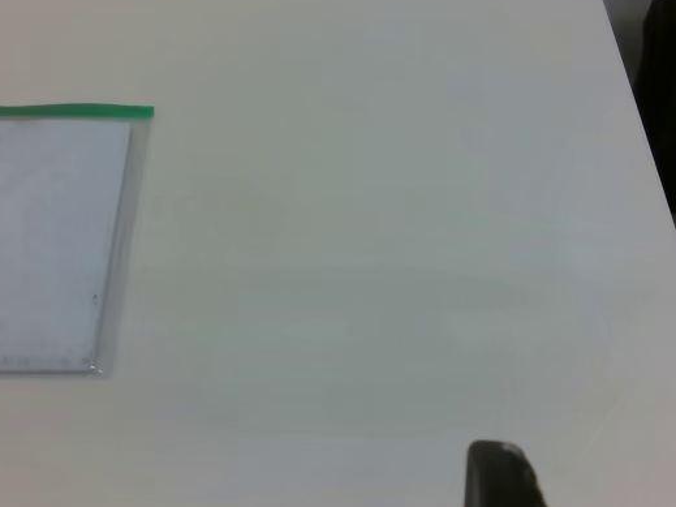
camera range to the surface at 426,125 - 63.6 centimeters
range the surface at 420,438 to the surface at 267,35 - 37.5 centimeters
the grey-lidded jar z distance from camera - no grey-lidded jar in view
